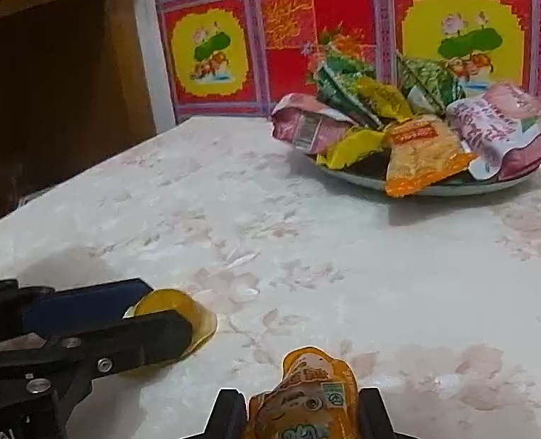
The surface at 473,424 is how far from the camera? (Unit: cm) around 11.7 cm
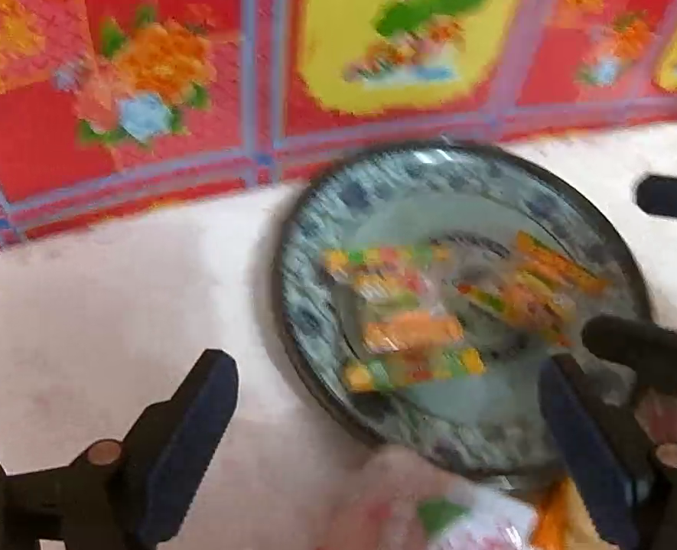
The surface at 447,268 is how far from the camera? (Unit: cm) around 21.1 cm
